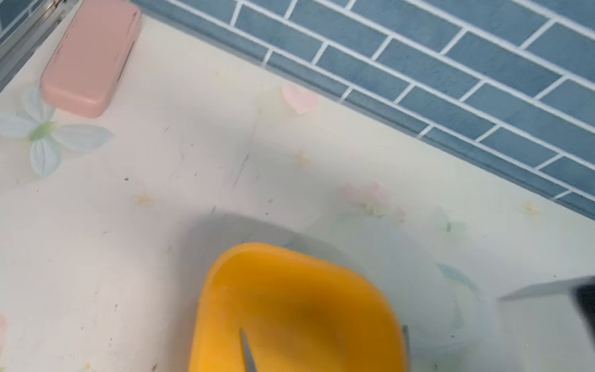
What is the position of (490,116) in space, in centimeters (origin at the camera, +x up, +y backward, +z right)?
(8.7, -57.5, 23.9)

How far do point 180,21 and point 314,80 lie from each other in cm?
20.8

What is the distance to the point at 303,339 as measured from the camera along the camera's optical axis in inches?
13.70

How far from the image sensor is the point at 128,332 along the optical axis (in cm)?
27.9

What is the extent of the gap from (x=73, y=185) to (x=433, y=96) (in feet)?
1.529

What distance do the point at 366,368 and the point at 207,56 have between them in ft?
1.209

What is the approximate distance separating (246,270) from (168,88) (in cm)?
22.7

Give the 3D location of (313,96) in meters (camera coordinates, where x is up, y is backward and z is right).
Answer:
(0.113, -0.522, 0.016)

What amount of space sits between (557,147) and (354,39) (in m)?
0.306

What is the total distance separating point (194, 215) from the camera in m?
0.357

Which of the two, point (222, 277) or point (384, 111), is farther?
point (384, 111)

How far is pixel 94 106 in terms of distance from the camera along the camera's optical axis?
1.124 ft

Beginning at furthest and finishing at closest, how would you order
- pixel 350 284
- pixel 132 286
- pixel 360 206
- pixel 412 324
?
pixel 360 206 → pixel 412 324 → pixel 350 284 → pixel 132 286

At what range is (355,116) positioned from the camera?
539 mm

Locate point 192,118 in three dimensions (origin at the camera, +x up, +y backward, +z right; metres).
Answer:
(0.072, -0.411, -0.122)

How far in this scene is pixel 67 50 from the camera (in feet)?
1.145

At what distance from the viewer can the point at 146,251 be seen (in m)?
0.316

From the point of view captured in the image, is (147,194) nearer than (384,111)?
Yes

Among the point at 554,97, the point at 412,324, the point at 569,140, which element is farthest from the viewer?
the point at 569,140

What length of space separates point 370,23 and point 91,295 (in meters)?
0.425

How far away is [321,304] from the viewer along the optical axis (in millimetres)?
353

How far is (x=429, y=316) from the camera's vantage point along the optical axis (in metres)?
0.434
